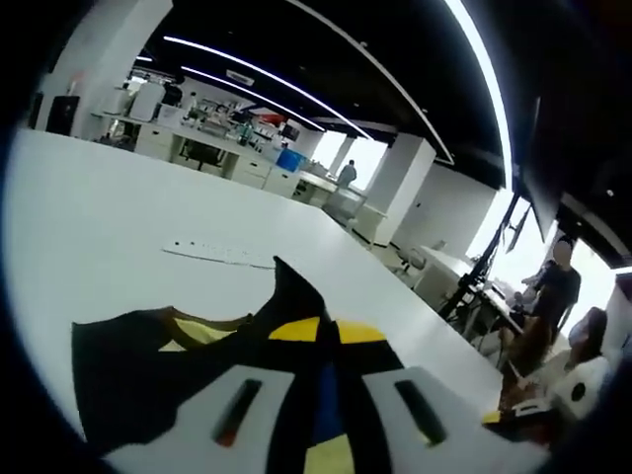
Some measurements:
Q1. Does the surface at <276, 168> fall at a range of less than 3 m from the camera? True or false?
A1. True.

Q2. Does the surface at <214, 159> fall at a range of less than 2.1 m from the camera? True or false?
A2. False.

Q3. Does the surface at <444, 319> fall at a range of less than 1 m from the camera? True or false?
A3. True.

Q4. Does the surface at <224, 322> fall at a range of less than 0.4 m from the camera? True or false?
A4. True.

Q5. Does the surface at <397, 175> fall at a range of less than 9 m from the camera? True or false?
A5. True.

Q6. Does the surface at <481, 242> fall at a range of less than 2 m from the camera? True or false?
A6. False.

